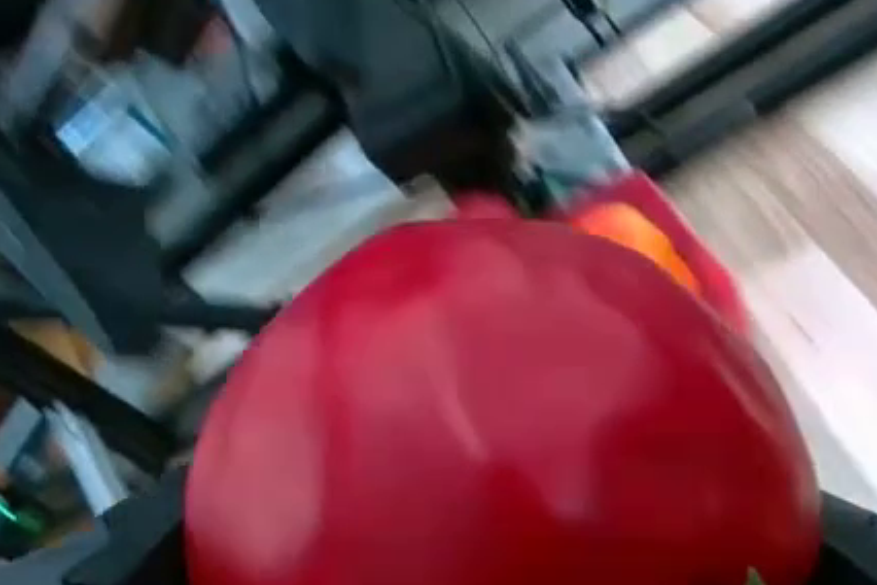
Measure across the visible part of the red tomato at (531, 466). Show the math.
Real size: about 6.4 cm
Edge pixels: (194, 466), (810, 466)
Apparent size = 810 - 194 = 616 px
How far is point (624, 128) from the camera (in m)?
0.465
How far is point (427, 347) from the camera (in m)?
0.063
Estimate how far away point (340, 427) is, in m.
0.062
